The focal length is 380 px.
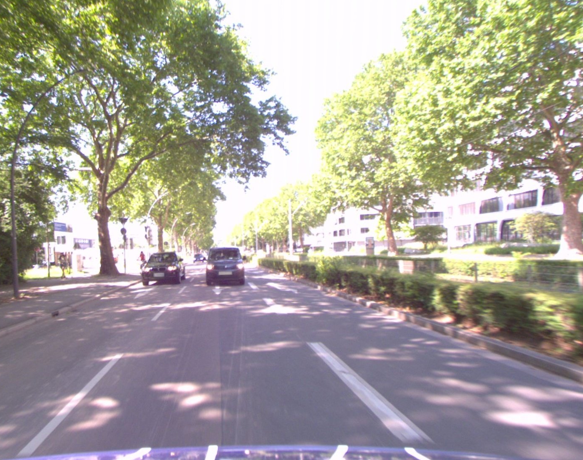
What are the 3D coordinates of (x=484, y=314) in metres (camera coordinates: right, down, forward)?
(3.15, 1.47, 7.28)

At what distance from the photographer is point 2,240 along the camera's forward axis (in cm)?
1625

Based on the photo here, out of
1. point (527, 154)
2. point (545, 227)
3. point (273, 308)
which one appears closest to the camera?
point (273, 308)

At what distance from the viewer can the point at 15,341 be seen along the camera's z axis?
23.0 ft

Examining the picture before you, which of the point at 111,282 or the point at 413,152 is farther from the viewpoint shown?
the point at 413,152

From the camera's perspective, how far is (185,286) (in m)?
18.1

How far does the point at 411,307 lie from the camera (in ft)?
32.5

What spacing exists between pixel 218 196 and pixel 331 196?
15.5 metres

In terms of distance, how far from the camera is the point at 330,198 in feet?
168

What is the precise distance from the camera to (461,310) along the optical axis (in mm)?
7911

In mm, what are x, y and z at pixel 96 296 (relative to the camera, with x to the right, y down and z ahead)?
(-7624, 2592, 13554)

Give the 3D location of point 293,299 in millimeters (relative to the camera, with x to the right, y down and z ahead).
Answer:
(-58, 2264, 12507)

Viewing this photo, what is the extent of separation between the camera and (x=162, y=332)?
760 centimetres

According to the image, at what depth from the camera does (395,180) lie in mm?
46782

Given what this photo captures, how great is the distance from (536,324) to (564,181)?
2684 cm

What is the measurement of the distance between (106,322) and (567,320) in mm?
8790

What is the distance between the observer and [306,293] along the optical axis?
47.3ft

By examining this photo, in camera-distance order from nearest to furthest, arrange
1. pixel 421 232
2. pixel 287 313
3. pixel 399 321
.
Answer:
pixel 399 321, pixel 287 313, pixel 421 232

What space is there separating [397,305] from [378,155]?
4486 cm

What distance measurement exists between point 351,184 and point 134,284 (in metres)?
33.7

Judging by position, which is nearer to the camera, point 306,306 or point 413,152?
point 306,306

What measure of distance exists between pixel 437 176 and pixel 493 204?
100 feet

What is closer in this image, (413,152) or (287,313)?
(287,313)
